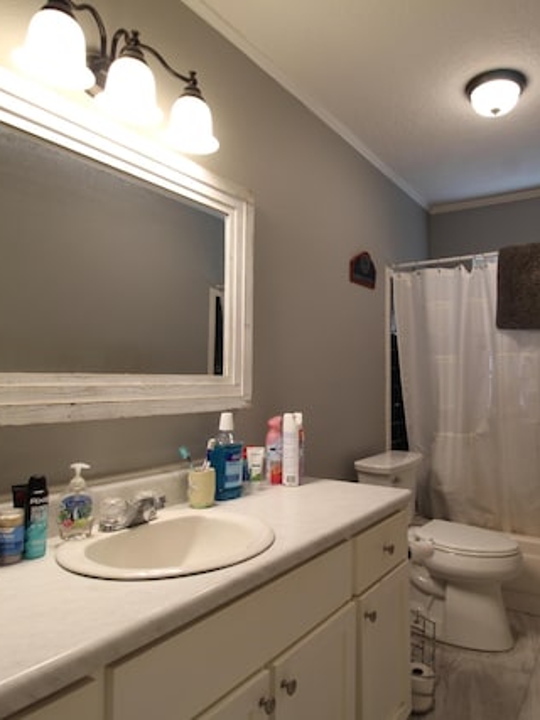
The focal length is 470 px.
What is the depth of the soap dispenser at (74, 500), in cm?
100.8
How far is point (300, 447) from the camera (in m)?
1.527
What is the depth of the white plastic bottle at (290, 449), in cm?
150.3
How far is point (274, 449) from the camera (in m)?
1.535
